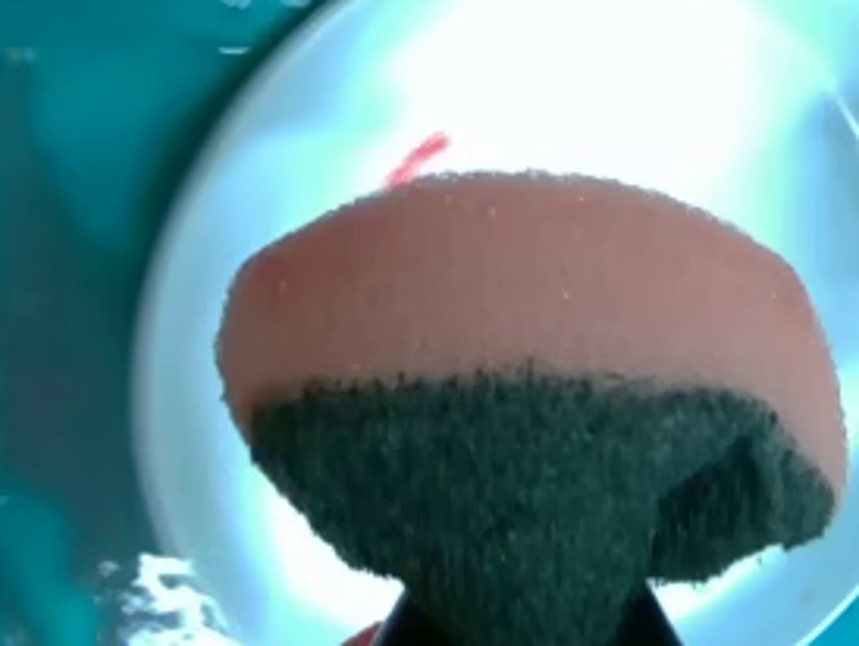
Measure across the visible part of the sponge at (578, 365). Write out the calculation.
True span ≈ 4.1 cm
Edges: (326, 540), (754, 244)
Span in the image = √((754 - 326)² + (540 - 244)²) = 520 px
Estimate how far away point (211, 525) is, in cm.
20.9
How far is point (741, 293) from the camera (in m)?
0.08
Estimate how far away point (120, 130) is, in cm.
19.0
